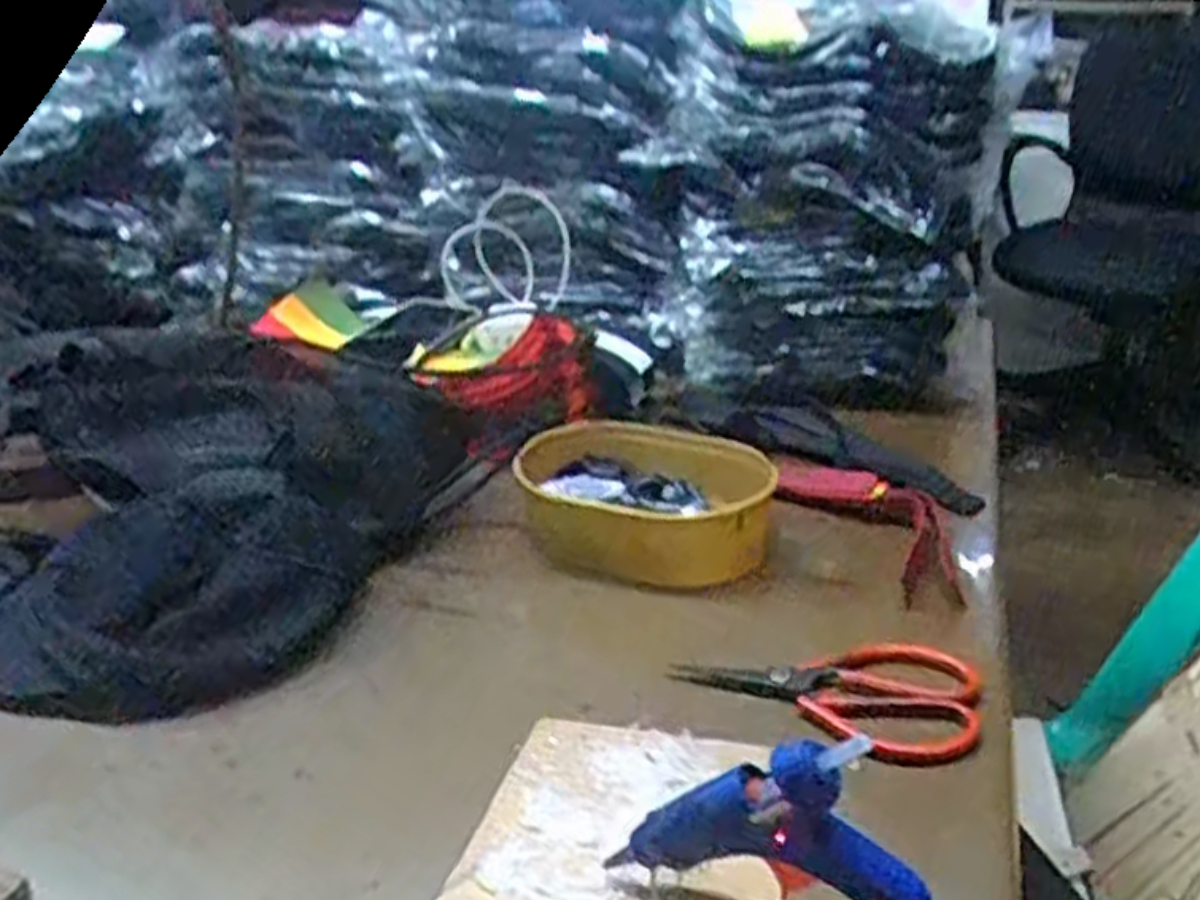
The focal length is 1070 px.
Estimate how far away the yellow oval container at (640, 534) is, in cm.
76.1
